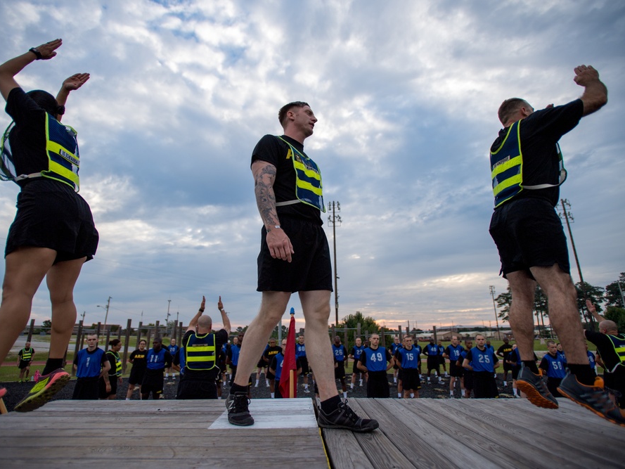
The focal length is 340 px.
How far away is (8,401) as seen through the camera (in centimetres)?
1137

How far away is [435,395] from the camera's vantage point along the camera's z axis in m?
14.6

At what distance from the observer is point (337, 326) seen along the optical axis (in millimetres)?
39714

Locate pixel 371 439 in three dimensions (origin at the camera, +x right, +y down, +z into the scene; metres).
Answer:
(0.30, 1.06, 1.79)

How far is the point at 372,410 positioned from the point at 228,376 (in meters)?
20.1

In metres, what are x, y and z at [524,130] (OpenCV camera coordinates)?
(1.60, -0.79, 2.67)

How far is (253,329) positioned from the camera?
229 cm

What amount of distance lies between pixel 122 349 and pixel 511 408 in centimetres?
4668

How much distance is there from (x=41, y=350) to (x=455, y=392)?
45.0 m

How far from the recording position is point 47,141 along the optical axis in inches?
87.5

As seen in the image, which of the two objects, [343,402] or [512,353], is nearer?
[343,402]

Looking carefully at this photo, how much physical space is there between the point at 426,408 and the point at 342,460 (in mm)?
1327

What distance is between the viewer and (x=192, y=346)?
6.85 meters

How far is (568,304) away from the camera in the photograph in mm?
2312

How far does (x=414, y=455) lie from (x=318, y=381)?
2.33 ft

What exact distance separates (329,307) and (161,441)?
49.4 inches

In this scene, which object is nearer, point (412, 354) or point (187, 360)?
point (187, 360)

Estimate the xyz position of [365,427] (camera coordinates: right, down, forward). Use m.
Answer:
(0.29, 1.06, 1.89)

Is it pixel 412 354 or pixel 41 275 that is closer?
pixel 41 275

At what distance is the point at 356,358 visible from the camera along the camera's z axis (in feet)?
46.7

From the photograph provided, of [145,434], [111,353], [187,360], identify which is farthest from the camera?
[111,353]

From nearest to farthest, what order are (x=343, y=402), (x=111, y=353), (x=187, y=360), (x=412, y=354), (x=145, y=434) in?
(x=145, y=434) → (x=343, y=402) → (x=187, y=360) → (x=111, y=353) → (x=412, y=354)

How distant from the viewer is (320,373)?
2188mm
